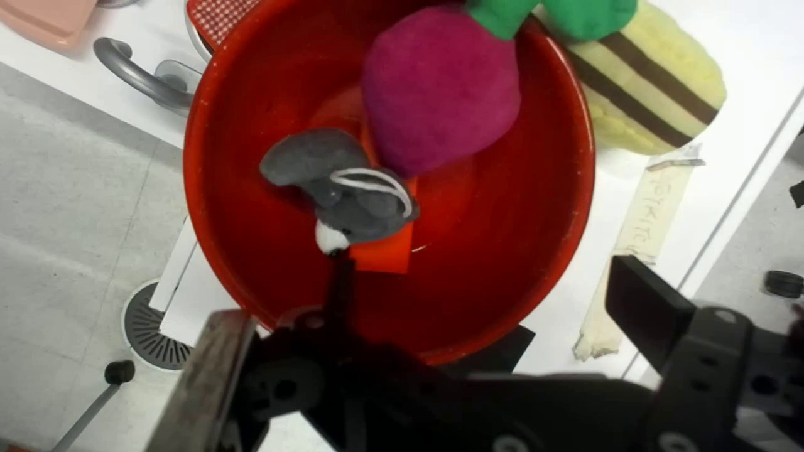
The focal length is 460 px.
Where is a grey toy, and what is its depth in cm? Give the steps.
Position in the image: (367, 206)
Edge pixels: (298, 134), (380, 239)
Apparent size = sqrt((380 - 298)^2 + (239 - 134)^2) = 133 px
Real size: about 5.6 cm
Depth = focal length * real size / apparent size = 460 * 5.6 / 133 = 19.4 cm
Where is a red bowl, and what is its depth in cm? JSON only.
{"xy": [504, 201], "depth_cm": 21.7}
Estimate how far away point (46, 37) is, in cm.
54.8
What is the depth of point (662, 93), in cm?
18.9
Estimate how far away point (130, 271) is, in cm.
112.3
